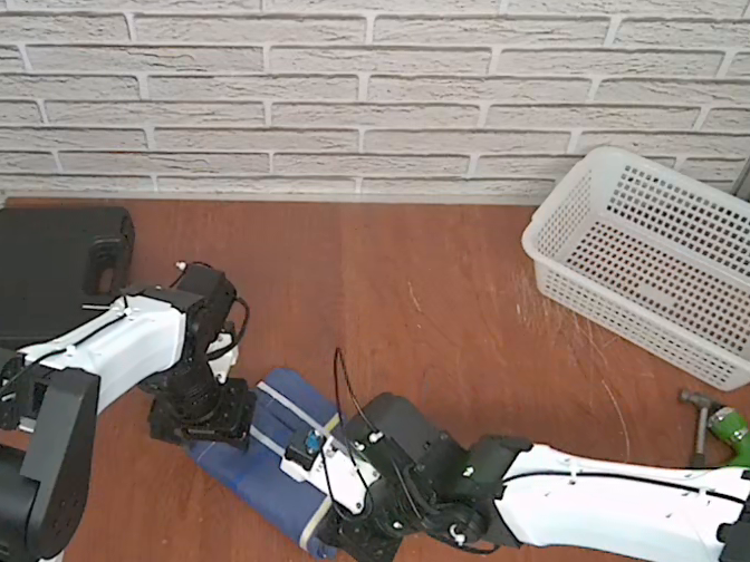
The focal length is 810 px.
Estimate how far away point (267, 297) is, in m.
1.106
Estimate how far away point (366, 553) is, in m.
0.761
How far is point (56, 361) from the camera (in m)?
0.567
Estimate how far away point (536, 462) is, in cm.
62.2
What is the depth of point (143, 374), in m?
0.673
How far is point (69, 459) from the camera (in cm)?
52.4
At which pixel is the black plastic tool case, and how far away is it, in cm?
(39, 265), 107.1 cm
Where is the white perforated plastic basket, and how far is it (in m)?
(719, 289), 1.120 m
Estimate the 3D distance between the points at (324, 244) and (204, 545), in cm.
46.7
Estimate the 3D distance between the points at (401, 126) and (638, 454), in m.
0.542
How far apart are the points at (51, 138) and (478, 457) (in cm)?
82.0
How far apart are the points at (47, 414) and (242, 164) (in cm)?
74.6
